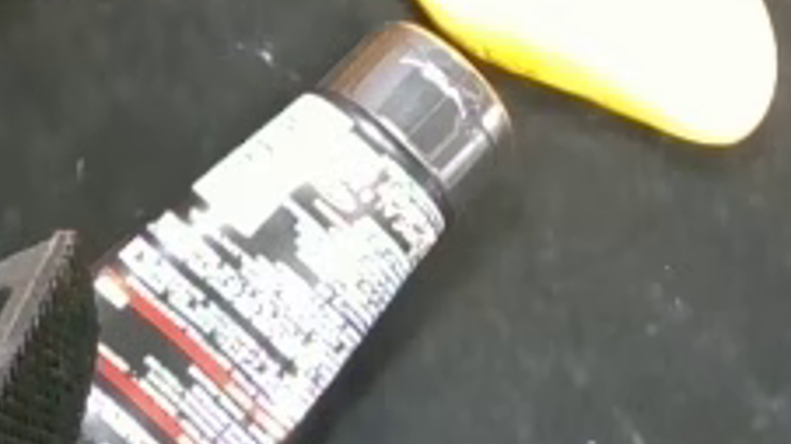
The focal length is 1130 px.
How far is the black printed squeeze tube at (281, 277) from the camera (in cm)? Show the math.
True span ~ 5.4 cm
Opposite edges: (176, 208), (369, 335)
Span in pixels = sqrt((369 - 176)**2 + (335 - 208)**2) = 231 px
Distance from the camera = focal length * true span / span in pixels = 1130 * 5.4 / 231 = 26.4 cm
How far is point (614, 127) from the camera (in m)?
0.335
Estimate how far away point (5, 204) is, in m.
0.276
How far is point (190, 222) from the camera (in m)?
0.264
